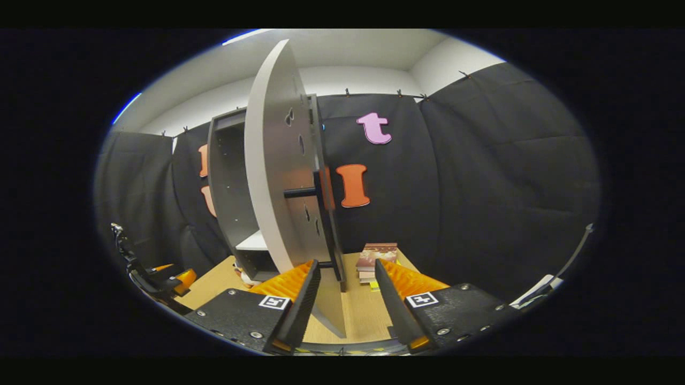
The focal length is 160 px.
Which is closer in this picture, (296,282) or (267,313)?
(267,313)

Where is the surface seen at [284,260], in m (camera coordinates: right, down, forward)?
(-0.051, 0.055, 0.129)

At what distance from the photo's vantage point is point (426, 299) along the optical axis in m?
0.065

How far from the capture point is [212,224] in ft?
2.626

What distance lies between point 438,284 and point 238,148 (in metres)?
0.757

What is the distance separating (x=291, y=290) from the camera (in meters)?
0.093

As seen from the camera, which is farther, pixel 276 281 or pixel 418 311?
pixel 276 281

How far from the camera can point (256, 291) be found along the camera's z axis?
0.269ft

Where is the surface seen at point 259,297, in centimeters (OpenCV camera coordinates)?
(-4.9, 6.1, 6.9)

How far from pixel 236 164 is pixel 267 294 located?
64.0 cm

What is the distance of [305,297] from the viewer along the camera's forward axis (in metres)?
0.089

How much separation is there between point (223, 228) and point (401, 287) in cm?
54.4

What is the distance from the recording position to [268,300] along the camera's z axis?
0.068 m

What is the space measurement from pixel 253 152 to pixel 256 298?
114 millimetres

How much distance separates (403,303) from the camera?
6.9 cm

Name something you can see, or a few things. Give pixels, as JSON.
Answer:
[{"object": "cabinet door", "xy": [278, 176]}]

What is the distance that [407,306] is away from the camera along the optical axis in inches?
2.59
